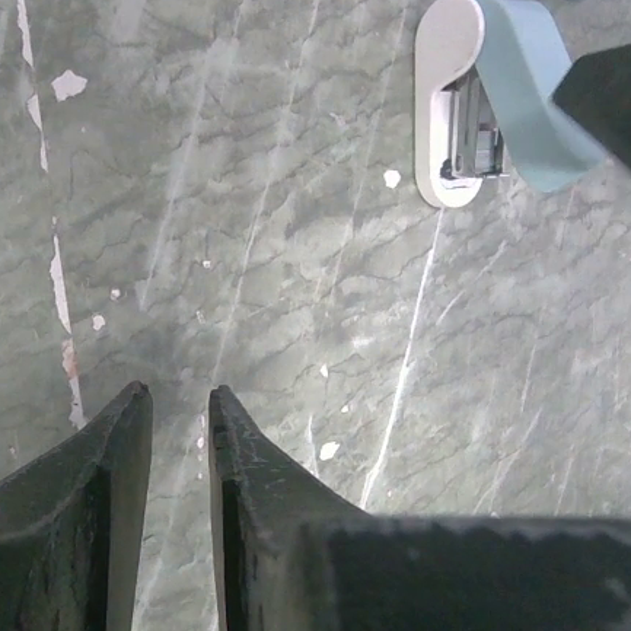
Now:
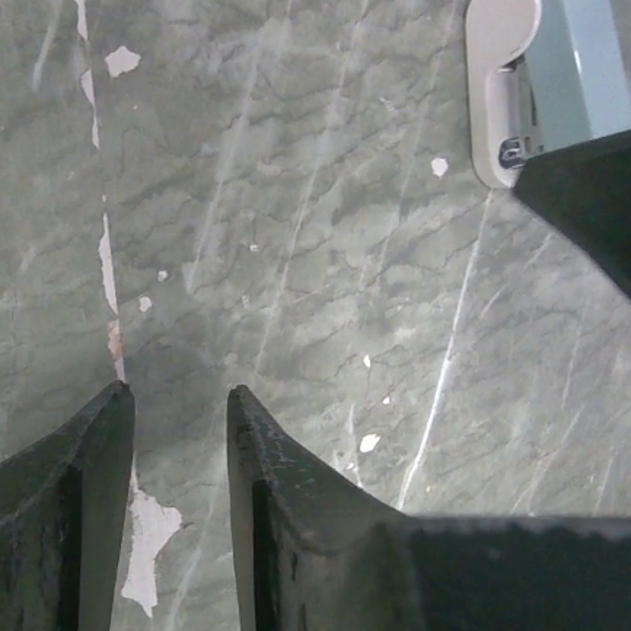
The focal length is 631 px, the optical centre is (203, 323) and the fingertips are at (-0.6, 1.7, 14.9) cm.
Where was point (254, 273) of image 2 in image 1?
[208, 288]
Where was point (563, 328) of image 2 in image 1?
[520, 332]
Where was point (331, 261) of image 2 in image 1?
[286, 274]
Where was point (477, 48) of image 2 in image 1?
[424, 65]
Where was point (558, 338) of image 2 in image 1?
[516, 342]
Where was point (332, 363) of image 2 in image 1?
[290, 374]
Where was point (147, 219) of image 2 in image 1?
[99, 239]
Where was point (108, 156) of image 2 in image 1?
[57, 179]
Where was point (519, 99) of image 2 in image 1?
[460, 118]
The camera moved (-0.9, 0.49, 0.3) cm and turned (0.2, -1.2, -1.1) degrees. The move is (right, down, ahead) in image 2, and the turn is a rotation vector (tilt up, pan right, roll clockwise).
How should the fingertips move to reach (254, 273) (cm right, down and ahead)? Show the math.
Same point in image 1: (208, 288)
Lens distortion: small
Corrected for the turn = (208, 288) rotated by (-0.2, 1.2, 1.1) degrees = (222, 290)
Shift in x = 222 - 254 = -32 px
Pixels from centre = 222 - 203 = 19 px
Depth = (focal length · move right - pixels from centre · move ahead) / shift = (631 · (-0.9) - 19 · 0.3) / (-32) = (-567.9 - 5.7) / (-32) = -573.6 / (-32) = 17.9 cm
Right of the camera = (x - centre x) · depth / focal length = (254 - 203) · 17.9 / 631 = 1.4 cm
Down from the camera = (y - centre y) · depth / focal length = (273 - 323) · 17.9 / 631 = -1.4 cm
Offset = (right, down, depth) - fingertips = (1.4, -1.4, 17.9) - (-0.6, 1.7, 14.9) = (2.0, -3.1, 3.0) cm
Between the fingers? no
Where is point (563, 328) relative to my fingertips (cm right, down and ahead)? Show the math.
Same point in image 1: (520, 332)
Lens distortion: small
Corrected for the turn = (520, 332) rotated by (-0.2, 1.2, 1.1) degrees = (536, 341)
Shift in x = 536 - 563 = -27 px
Pixels from centre = 536 - 203 = 333 px
Depth = (focal length · move right - pixels from centre · move ahead) / shift = (631 · (-0.9) - 333 · 0.3) / (-27) = (-567.9 - 99.9) / (-27) = -667.8 / (-27) = 24.7 cm
Right of the camera = (x - centre x) · depth / focal length = (563 - 203) · 24.7 / 631 = 14.1 cm
Down from the camera = (y - centre y) · depth / focal length = (328 - 323) · 24.7 / 631 = 0.2 cm
Offset = (right, down, depth) - fingertips = (14.1, 0.2, 24.7) - (-0.6, 1.7, 14.9) = (14.7, -1.5, 9.8) cm
Between the fingers? no
